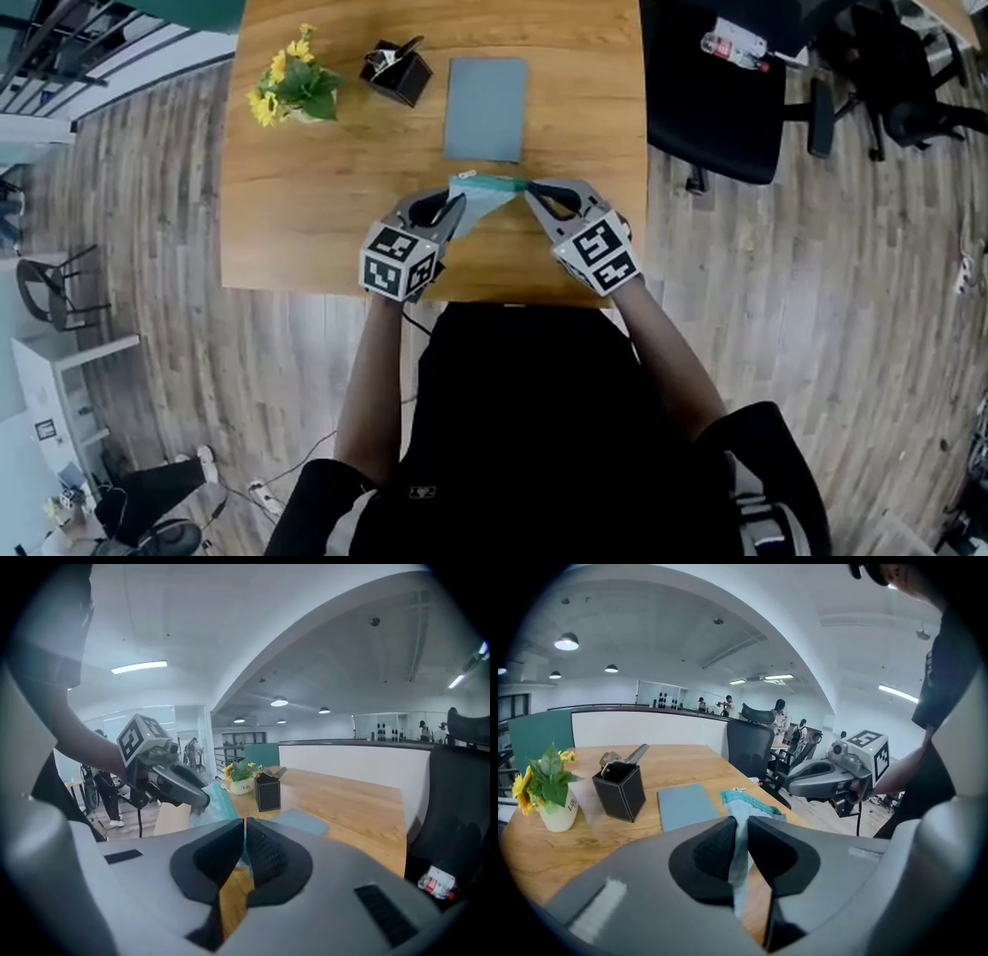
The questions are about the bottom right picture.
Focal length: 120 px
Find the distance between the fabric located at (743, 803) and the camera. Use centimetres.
11.2 cm.
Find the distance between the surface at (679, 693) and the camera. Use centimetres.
488.8 cm.
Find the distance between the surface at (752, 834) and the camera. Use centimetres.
9.4 cm.
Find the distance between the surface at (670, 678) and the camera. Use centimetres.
429.9 cm.
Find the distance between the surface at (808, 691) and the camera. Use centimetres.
382.4 cm.
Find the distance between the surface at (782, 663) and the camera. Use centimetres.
314.3 cm.
